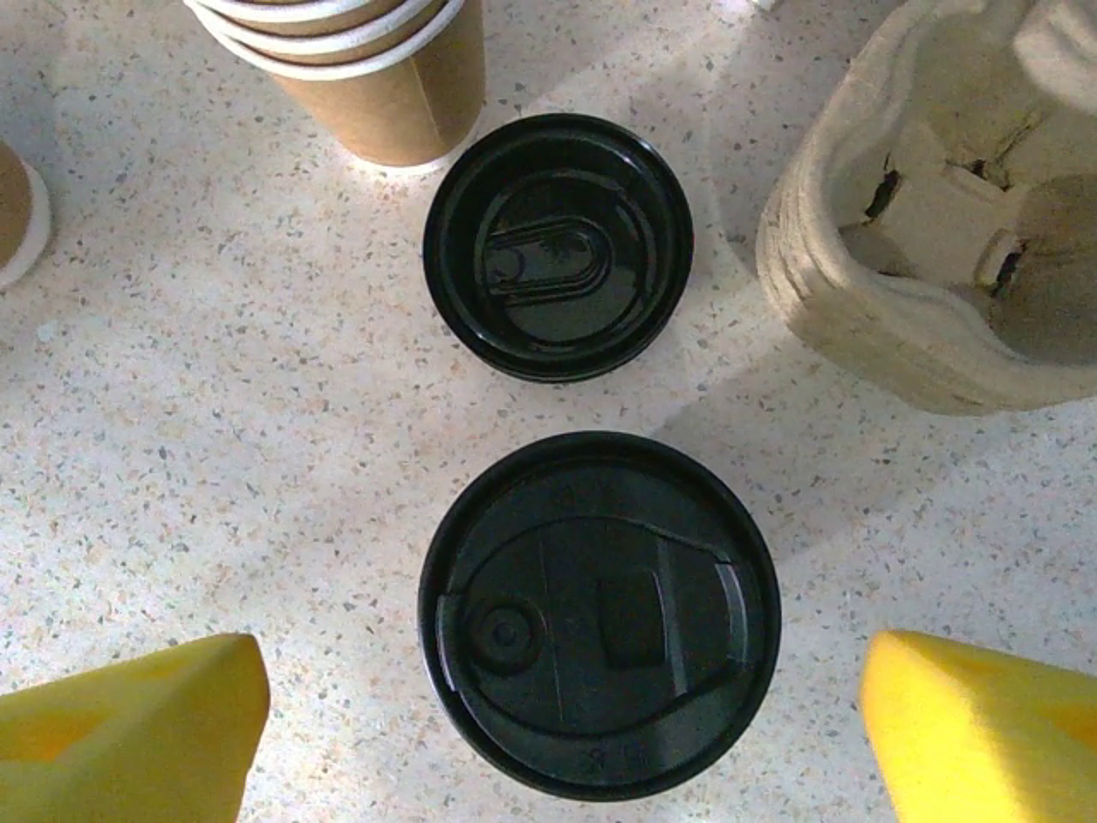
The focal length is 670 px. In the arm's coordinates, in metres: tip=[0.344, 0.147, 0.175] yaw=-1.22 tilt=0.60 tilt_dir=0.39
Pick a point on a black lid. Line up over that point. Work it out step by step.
Black lid: pixel (600, 600)
Going straight down, the gripper lands at: (566, 607)
Offset right in the picture ≈ 0.008 m
Offset up in the picture ≈ 0.001 m
Picture right, in the arm's axes = (cos(yaw), sin(yaw)) = (cos(-1.22), sin(-1.22)) = (0.344, -0.939)
Picture up, in the arm's axes = (-sin(yaw), cos(yaw)) = (0.939, 0.344)
Move = offset right * picture right + offset up * picture up = 0.008 * (0.344, -0.939) + 0.001 * (0.939, 0.344) = (0.004, -0.007) m
New position = tip + move = (0.344, 0.147) + (0.004, -0.007) = (0.348, 0.140) m
Distance to move = sqrt(0.004^2 + (-0.007)^2) = 0.008 m
Lined up before moving (within 0.02 m)? 0.008 < 0.02, so yes
